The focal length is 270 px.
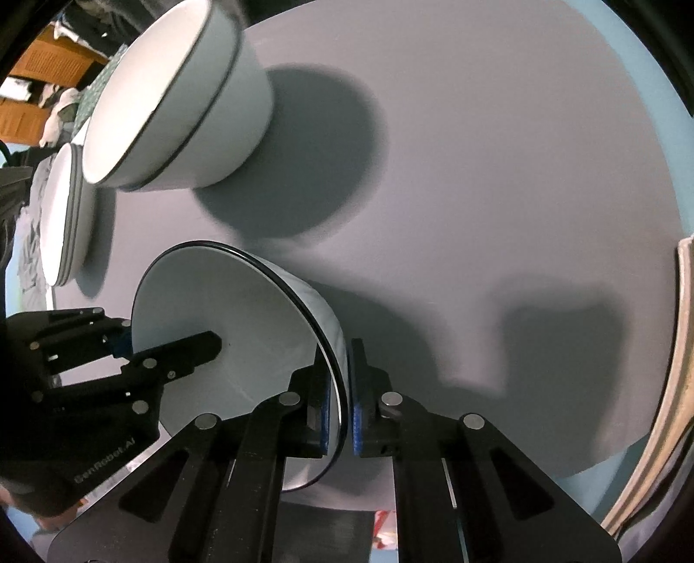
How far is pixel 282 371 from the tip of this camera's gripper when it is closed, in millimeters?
52

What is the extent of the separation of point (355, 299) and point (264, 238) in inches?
2.60

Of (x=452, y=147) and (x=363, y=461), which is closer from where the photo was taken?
(x=452, y=147)

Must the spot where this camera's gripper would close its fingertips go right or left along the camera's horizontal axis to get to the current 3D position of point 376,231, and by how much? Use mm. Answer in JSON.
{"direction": "right", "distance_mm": 20}

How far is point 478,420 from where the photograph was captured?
6.5 centimetres

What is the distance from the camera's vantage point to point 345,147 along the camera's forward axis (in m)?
0.139

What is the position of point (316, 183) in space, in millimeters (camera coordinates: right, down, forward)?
(-11, -55, 146)

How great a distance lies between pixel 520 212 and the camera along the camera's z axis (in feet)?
0.382

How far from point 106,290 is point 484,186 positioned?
1.208 feet

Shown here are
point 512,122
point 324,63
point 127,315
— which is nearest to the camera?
point 512,122

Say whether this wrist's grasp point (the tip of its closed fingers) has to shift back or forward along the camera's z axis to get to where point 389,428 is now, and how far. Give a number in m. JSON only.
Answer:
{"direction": "back", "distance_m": 0.059}

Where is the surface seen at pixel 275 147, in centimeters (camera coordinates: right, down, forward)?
(-3.8, -8.3, 15.1)

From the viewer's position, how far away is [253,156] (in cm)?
15.5

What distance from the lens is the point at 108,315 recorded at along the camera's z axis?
0.230 m

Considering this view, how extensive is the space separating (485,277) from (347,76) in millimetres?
146

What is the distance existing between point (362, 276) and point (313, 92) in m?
0.122

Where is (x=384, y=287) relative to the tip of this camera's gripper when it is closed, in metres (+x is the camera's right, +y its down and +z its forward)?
(0.025, -0.032, 0.013)

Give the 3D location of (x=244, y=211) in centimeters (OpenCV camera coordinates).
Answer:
(-5.9, -4.3, 16.1)

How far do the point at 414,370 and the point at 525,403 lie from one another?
80 millimetres

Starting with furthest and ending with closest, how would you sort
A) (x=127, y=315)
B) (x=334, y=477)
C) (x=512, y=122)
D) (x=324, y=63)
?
(x=127, y=315), (x=334, y=477), (x=324, y=63), (x=512, y=122)

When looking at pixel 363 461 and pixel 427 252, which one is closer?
pixel 427 252

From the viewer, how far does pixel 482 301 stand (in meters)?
0.128

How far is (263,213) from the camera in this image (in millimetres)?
157

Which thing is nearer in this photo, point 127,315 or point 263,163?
point 263,163

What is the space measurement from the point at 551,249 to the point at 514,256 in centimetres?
2.6

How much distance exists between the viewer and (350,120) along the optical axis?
0.447 ft

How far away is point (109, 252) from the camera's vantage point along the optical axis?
0.216 meters
